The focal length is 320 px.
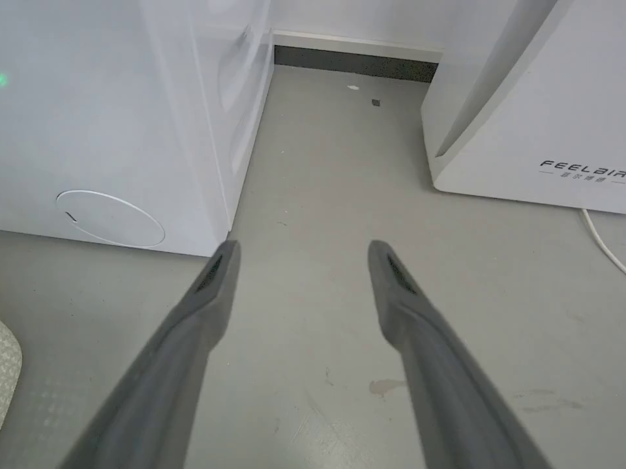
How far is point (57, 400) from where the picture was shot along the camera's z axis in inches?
12.49

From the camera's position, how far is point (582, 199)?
49.5 centimetres

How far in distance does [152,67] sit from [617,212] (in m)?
0.67

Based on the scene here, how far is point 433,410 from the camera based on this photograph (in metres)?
0.07

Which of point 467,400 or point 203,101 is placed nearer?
point 467,400

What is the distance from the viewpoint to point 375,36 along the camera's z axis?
25.75 inches

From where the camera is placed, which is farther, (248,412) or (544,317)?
(544,317)

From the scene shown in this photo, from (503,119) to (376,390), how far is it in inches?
13.63

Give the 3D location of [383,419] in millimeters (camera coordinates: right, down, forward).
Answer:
(74, 196, 343)

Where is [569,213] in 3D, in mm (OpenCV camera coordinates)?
(412, -34, 525)

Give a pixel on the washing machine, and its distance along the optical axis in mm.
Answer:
[44,131], 235 mm

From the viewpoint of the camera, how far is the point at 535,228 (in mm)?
504

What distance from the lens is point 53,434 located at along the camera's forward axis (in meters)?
0.30

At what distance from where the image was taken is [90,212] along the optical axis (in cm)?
32.9

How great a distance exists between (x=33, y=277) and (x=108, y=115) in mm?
302

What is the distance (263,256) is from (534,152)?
1.251 feet

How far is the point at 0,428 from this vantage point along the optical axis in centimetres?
28.9

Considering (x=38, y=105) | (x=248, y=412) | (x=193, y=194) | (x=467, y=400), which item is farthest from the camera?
(x=248, y=412)
